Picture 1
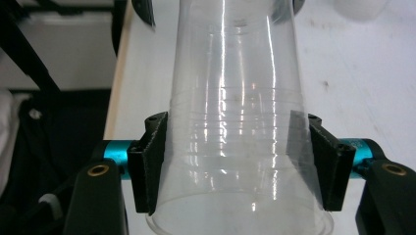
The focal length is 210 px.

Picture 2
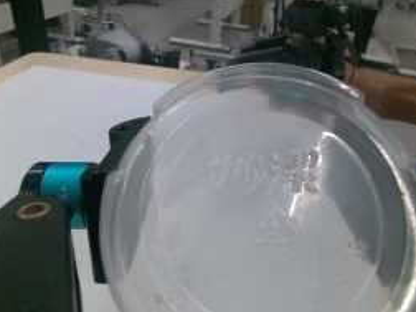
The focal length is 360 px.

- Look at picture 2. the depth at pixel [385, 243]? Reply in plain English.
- Pixel [385, 243] lies at roughly 7.1 centimetres from the camera.
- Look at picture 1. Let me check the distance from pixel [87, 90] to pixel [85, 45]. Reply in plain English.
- A straight line from pixel [87, 90] to pixel [85, 45] would be 91.4 centimetres long.
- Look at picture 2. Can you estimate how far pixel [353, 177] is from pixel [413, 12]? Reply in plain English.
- The estimated distance from pixel [353, 177] to pixel [413, 12] is 444.3 centimetres.
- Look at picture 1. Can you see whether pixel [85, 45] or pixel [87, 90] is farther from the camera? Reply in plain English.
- Of the pair pixel [85, 45] and pixel [87, 90], the one farther out is pixel [85, 45].
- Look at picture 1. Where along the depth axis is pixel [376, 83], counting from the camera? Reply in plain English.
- Relative to the camera, pixel [376, 83] sits at a depth of 27.2 centimetres.
